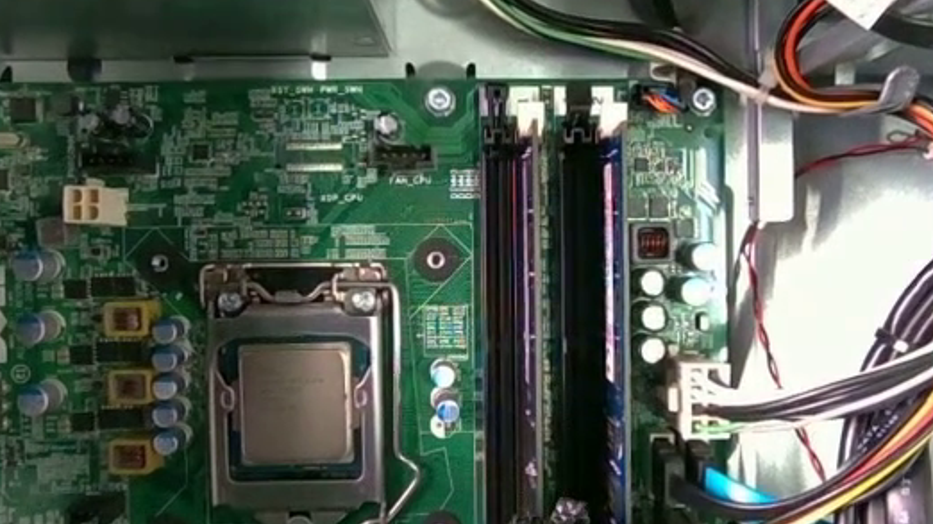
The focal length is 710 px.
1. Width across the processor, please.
approximately 3.0 centimetres
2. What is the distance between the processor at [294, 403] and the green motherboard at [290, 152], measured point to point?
approximately 6.8 centimetres
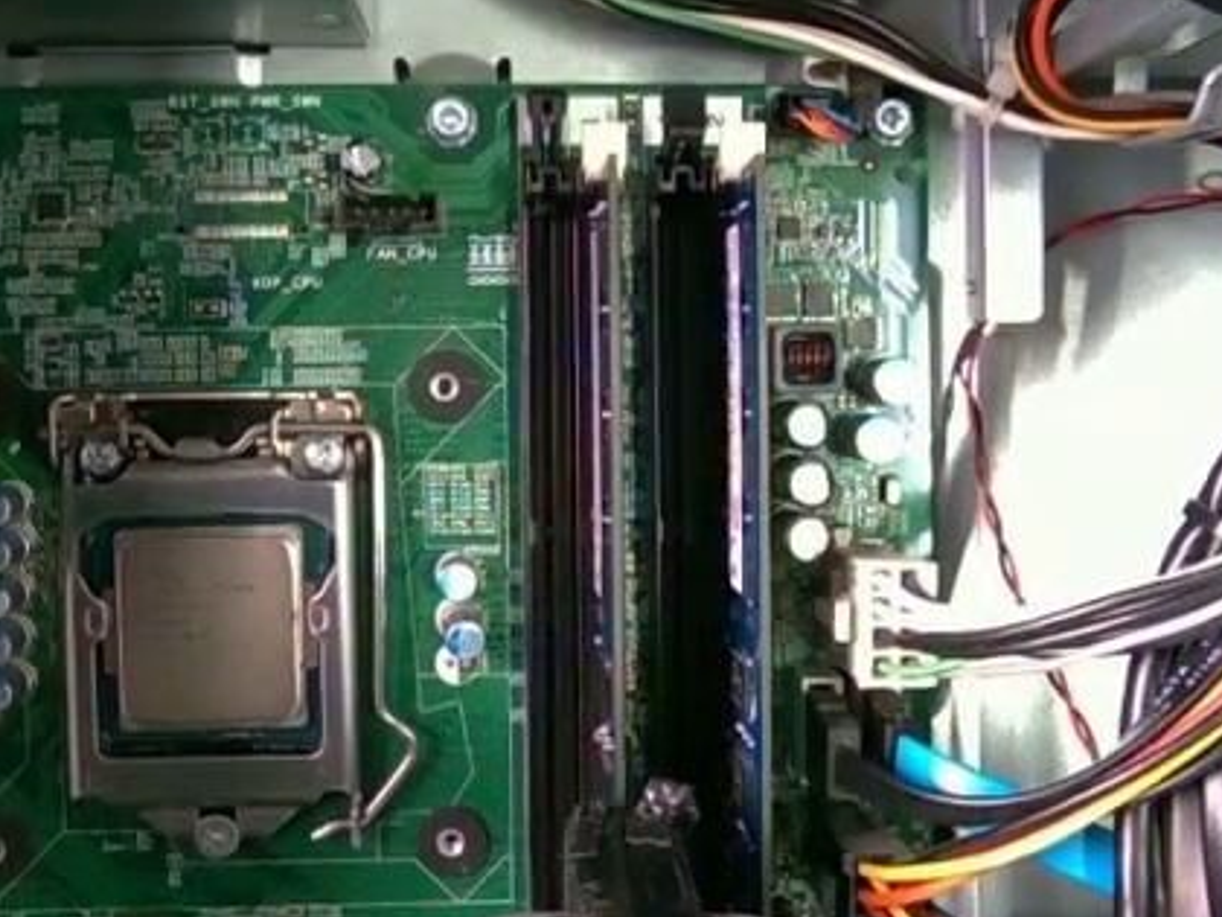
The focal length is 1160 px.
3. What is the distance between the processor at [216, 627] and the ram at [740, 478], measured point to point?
approximately 8.5 centimetres
